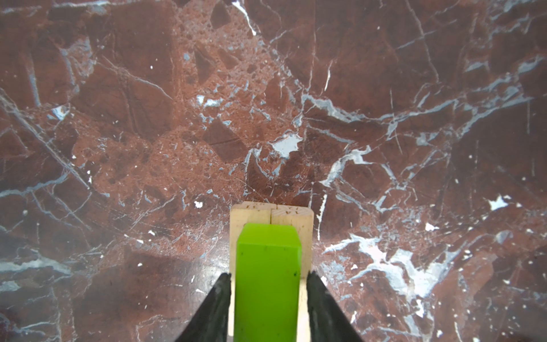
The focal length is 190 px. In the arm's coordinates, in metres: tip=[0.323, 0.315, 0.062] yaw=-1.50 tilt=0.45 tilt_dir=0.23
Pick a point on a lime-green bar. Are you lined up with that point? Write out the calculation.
Lime-green bar: pixel (268, 281)
Spot straight below the gripper: (264, 282)
Error right in the image ≈ 0.002 m
Error up in the image ≈ 0.005 m
Image right, in the arm's axes = (cos(yaw), sin(yaw)) = (cos(-1.50), sin(-1.50)) = (0.071, -0.997)
Image up, in the arm's axes = (-sin(yaw), cos(yaw)) = (0.997, 0.071)
Move = error right · image right + error up · image up = 0.002 · (0.071, -0.997) + 0.005 · (0.997, 0.071) = (0.005, -0.002) m
Target = tip + move = (0.323, 0.315) + (0.005, -0.002) = (0.328, 0.313) m
Distance to move = √(0.005² + (-0.002)²) = 0.005 m
Lined up (within 0.02 m)? 0.005 < 0.02, so yes
